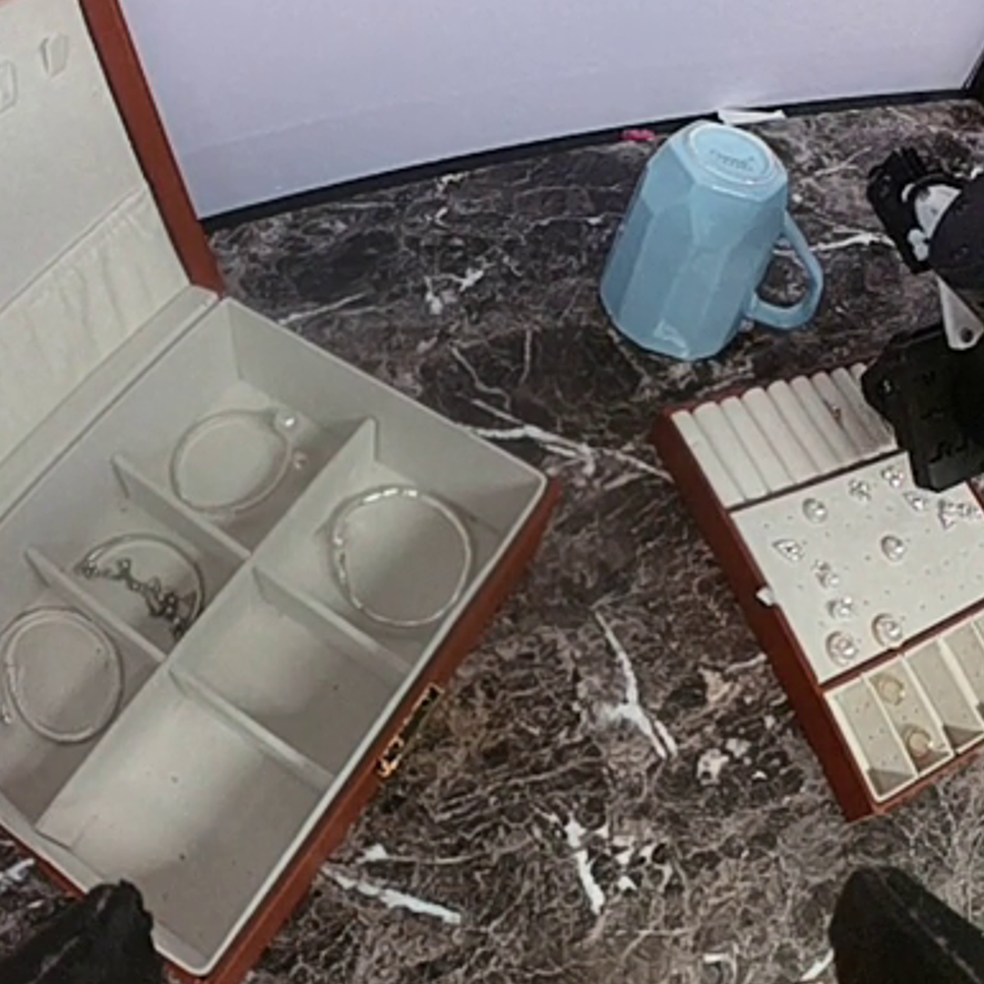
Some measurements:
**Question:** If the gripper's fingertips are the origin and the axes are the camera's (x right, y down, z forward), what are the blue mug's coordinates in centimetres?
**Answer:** 10.5, -17.3, 29.9

